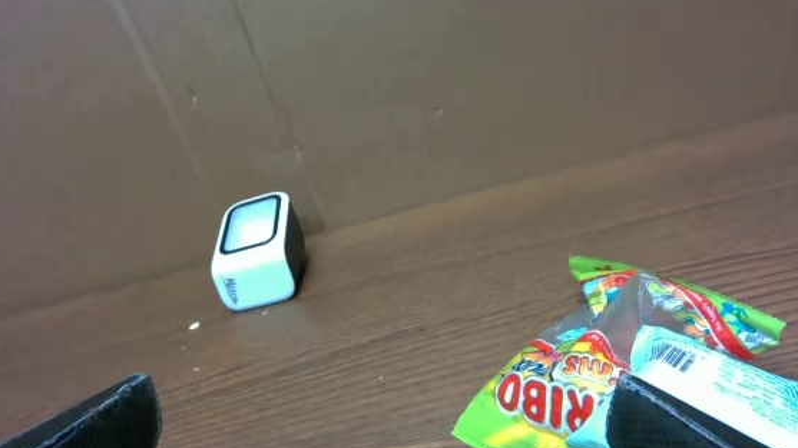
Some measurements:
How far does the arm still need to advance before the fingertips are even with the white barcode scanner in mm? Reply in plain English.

Along the gripper's pointing direction, the white barcode scanner lies ahead of the fingertips by 377 mm.

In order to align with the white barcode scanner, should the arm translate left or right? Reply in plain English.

In the photo, the white barcode scanner is found to the left of the gripper.

